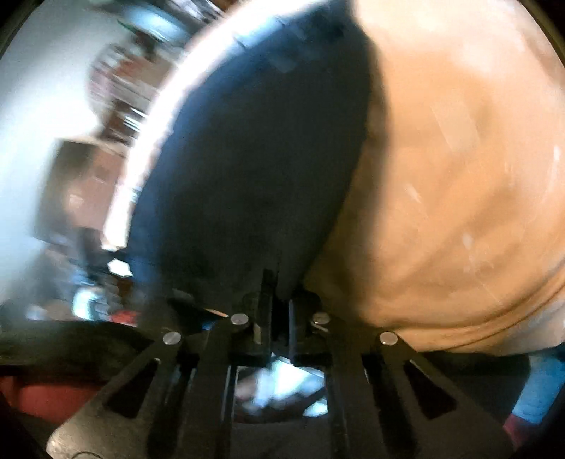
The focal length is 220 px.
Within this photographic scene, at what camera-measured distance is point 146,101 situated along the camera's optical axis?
1452 millimetres

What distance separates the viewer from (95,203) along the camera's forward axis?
111.5 cm

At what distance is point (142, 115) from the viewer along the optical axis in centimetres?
152.3

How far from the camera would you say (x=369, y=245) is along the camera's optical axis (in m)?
0.118

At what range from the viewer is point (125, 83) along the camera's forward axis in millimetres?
1244

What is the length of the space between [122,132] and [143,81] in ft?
1.682

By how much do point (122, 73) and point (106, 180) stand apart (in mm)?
1063

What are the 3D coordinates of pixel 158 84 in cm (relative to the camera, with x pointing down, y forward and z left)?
(-125.5, 141.9, 108.5)

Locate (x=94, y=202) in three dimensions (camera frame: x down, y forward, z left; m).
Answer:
(-0.148, 1.113, 1.311)

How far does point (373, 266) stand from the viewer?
0.381 ft

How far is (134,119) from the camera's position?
58.55 inches

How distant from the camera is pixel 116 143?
4.812ft

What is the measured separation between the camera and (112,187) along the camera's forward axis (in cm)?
121.3

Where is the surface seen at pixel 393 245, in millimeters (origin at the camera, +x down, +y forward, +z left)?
(13, 111, -66)
